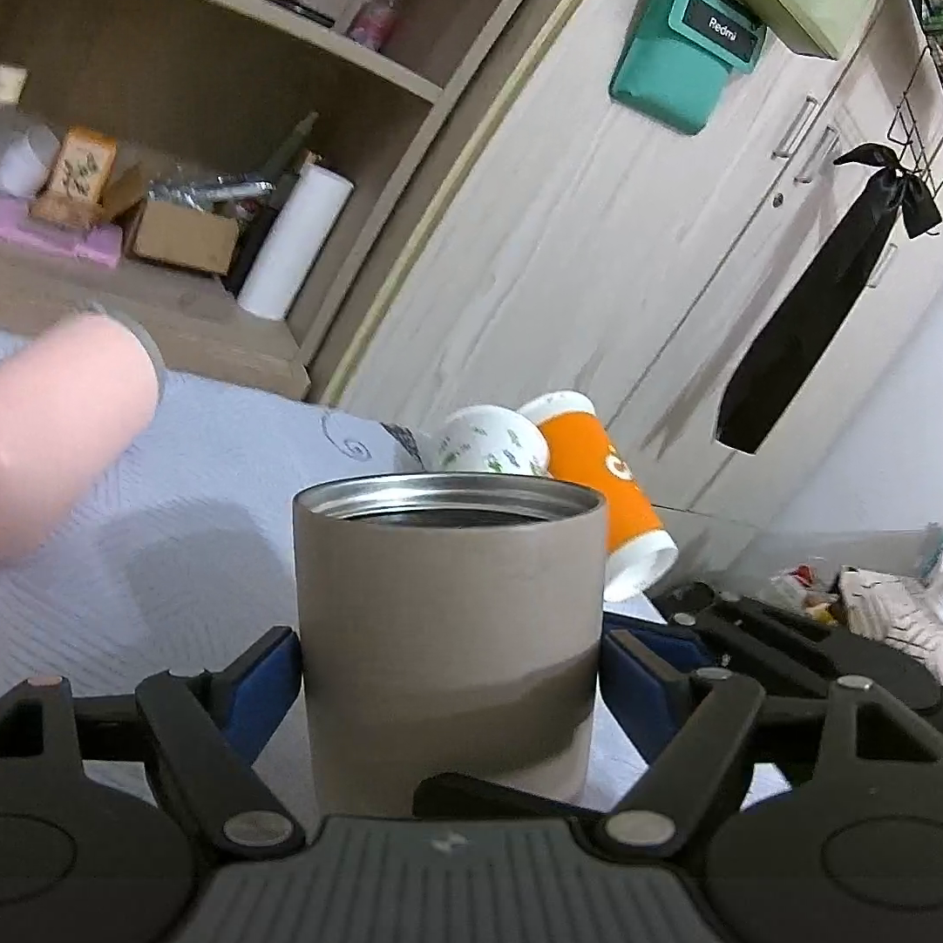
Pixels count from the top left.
### Picture this frame reflected across its horizontal center line. On which side of the taupe metal-lined tumbler, left or right, does the pink cup near (37, 447) land?
left

### If this photo were printed on thin paper and held up to a light, would the white patterned cup near (493, 443) look to the left or right of the pink cup near (37, 447) when seen from the front?
right

### If depth keying removed only the more distant of the taupe metal-lined tumbler and the white patterned cup near (493, 443), would the white patterned cup near (493, 443) disappear from the picture?
yes

### With focus locked on the taupe metal-lined tumbler, does the pink cup near (37, 447) sit behind the focus or in front of the focus?
behind the focus

### If you slide a sheet of paper up over the printed photo from its bottom edge, which of the pink cup near (37, 447) or the taupe metal-lined tumbler gets hidden first?
the taupe metal-lined tumbler

